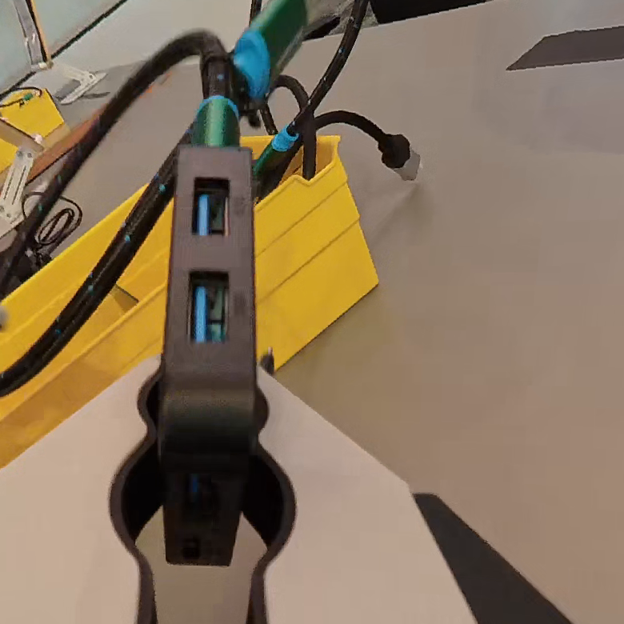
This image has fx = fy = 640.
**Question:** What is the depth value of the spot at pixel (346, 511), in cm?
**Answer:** About 9.0 cm.

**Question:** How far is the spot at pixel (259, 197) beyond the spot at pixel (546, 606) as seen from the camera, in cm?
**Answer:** About 34.0 cm.

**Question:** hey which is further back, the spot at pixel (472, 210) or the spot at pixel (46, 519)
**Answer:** The spot at pixel (472, 210).

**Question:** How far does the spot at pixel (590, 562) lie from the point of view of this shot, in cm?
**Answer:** About 24.2 cm.

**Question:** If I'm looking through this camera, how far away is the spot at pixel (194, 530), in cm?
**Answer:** About 10.4 cm.

